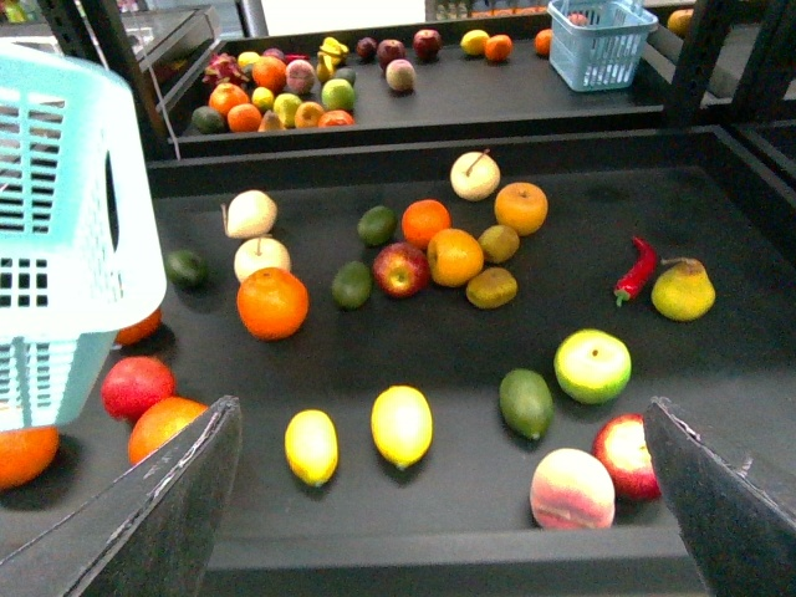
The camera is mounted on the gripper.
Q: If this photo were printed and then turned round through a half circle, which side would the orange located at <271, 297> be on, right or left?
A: Right.
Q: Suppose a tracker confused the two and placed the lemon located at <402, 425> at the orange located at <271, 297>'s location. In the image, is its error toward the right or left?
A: Left.
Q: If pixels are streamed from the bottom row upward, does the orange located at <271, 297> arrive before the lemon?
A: No.
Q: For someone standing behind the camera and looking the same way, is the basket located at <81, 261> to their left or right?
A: Left.
